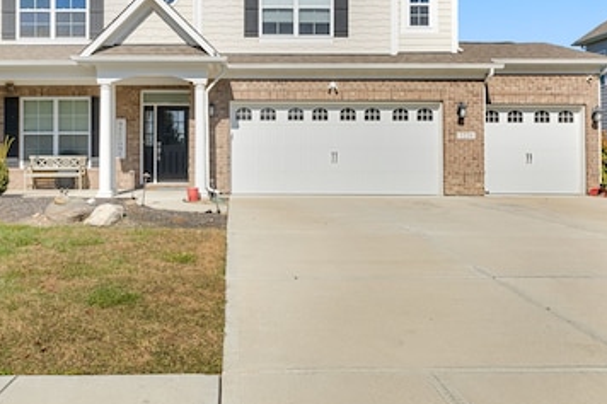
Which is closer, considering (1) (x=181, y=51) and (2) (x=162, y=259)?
(2) (x=162, y=259)

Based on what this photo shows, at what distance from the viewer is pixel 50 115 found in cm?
1416

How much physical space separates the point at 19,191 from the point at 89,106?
2.88m

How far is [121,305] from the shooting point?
492cm

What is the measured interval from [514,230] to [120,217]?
6.47 meters

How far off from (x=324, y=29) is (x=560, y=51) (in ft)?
21.3

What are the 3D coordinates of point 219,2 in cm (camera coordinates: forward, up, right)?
(1408, 532, -225)

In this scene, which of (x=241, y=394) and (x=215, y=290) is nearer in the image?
(x=241, y=394)

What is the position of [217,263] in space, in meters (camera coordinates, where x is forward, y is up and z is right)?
(6.65, -0.72, -1.05)

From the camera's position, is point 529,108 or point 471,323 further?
point 529,108

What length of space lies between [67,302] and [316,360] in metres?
2.36

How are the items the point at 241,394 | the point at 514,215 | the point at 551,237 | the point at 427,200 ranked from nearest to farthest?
1. the point at 241,394
2. the point at 551,237
3. the point at 514,215
4. the point at 427,200

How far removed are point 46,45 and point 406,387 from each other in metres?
13.5

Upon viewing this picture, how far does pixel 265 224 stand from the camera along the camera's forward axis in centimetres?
952

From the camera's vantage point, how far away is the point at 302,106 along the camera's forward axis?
551 inches

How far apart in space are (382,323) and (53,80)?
37.6 ft

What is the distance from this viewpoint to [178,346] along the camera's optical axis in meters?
4.20

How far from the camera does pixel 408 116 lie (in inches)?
570

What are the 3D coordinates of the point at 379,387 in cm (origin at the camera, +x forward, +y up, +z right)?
(375, -116, 46)

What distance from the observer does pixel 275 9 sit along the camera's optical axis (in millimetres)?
14316

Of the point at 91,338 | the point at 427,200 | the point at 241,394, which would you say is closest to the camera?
the point at 241,394

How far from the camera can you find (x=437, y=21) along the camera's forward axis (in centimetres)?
1544

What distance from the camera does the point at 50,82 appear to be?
1324 centimetres
